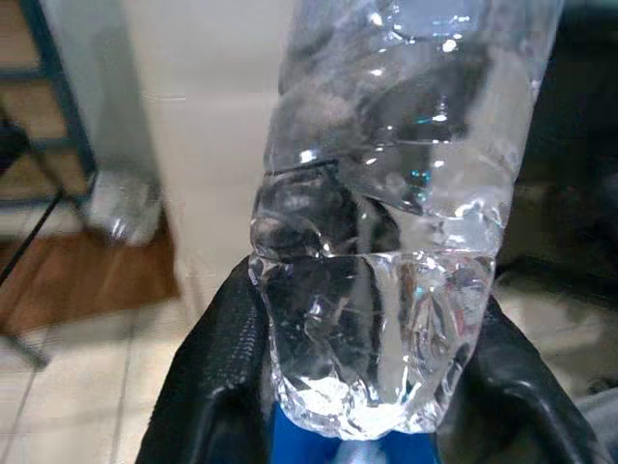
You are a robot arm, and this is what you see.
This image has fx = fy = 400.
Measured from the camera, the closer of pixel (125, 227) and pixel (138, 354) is pixel (138, 354).
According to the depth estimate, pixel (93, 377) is eighty-two centimetres from the camera.
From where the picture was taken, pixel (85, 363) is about eighty-four centimetres away.
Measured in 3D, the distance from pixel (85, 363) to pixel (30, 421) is thirteen centimetres.
